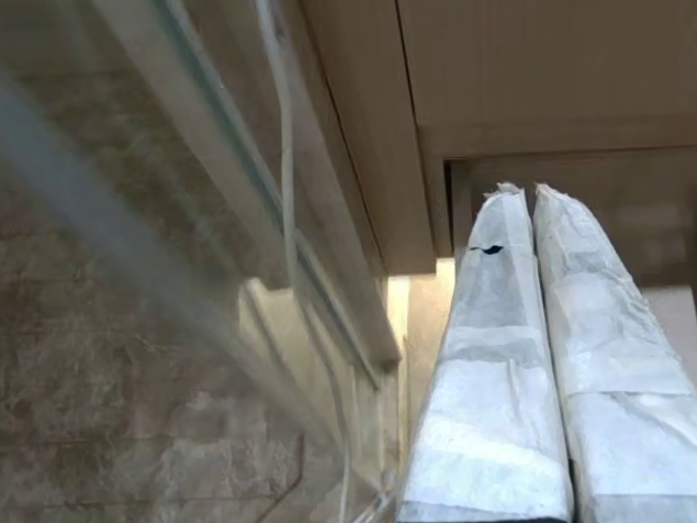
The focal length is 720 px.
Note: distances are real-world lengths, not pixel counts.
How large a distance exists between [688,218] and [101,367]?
0.677 metres

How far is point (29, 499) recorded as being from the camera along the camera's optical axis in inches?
32.90

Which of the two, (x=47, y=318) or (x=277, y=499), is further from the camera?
(x=47, y=318)

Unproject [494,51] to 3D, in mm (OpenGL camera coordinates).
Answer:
(92, 133, -441)

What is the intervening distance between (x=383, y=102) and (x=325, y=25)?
0.080 m

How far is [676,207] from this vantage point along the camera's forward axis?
656mm

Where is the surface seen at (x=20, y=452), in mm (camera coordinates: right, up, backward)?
(-357, -210, -860)

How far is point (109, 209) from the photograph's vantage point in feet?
0.880

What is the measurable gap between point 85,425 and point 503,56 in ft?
2.138

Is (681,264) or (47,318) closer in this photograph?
(681,264)

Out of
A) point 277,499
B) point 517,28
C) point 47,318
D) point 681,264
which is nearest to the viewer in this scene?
point 517,28

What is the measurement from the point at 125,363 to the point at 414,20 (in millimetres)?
611

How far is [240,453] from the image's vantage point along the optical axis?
82.9 centimetres

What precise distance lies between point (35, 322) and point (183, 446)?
248 mm

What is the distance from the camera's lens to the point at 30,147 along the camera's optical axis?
0.233m

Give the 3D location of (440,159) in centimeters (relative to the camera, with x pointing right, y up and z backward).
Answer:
(7.5, 8.2, -57.6)

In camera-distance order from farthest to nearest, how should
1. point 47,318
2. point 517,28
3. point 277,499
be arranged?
point 47,318
point 277,499
point 517,28

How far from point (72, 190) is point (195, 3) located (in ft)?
0.381

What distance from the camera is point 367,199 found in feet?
1.995

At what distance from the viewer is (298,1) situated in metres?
0.411

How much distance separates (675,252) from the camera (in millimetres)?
641

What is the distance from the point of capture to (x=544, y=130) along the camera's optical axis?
0.523 m

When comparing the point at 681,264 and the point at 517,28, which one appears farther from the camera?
the point at 681,264
